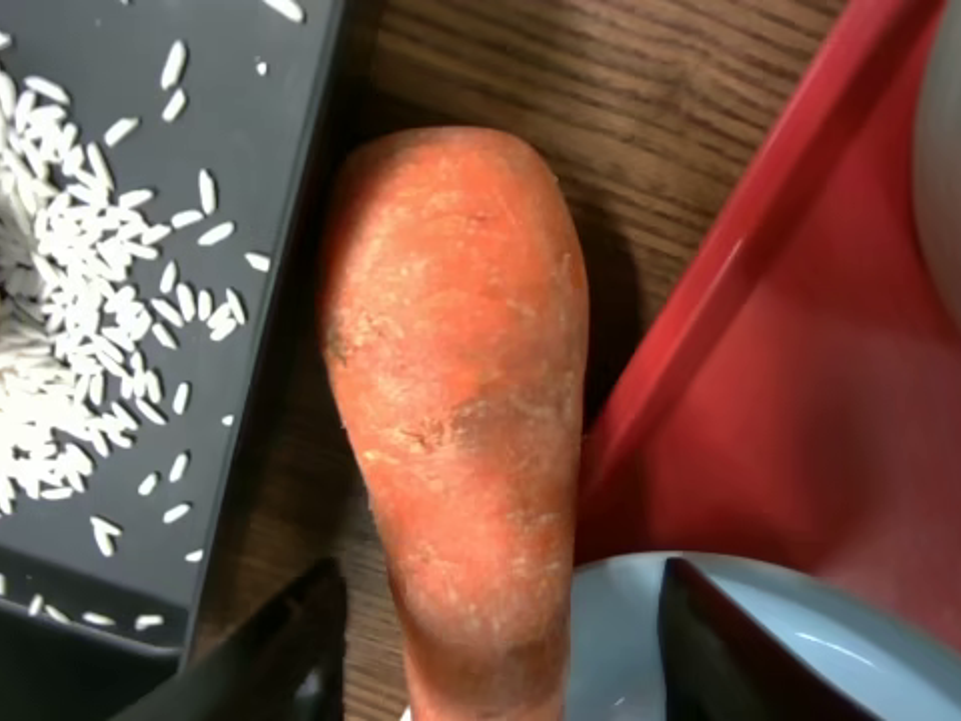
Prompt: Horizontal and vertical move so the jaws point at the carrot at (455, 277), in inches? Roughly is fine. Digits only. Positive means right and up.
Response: (+0, +2)

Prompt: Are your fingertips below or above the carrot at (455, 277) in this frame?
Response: below

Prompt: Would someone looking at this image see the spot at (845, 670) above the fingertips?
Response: no

